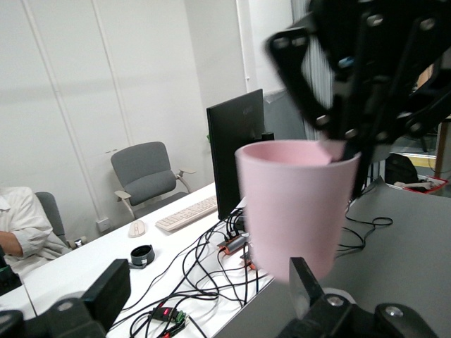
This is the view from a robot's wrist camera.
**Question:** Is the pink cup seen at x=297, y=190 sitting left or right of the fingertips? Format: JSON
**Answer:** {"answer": "right"}

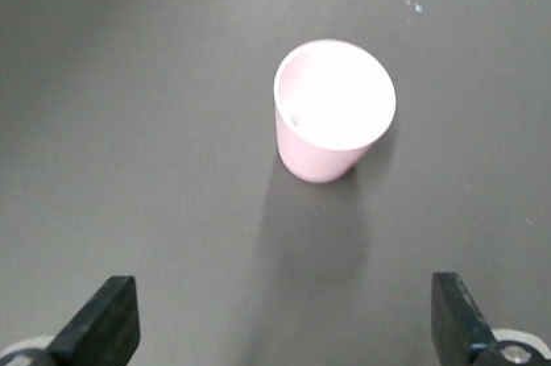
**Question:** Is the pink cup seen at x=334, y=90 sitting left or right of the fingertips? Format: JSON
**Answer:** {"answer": "right"}

